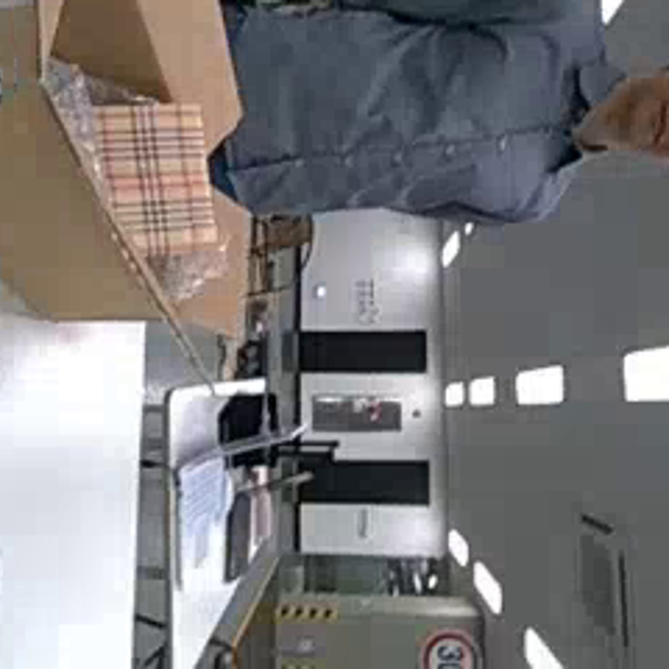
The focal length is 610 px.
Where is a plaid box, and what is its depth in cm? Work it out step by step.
Location: (151, 140)
Edges: (144, 106), (166, 255)
Size in the image = √((166 − 144)² + (255 − 106)²) = 151 px
Real size ≈ 10.3 cm
Depth = focal length × real size ÷ size in the image = 610 × 10.3 ÷ 151 = 41.6 cm
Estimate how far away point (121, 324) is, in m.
0.616
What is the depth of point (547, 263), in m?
5.134
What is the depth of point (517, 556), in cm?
589.7
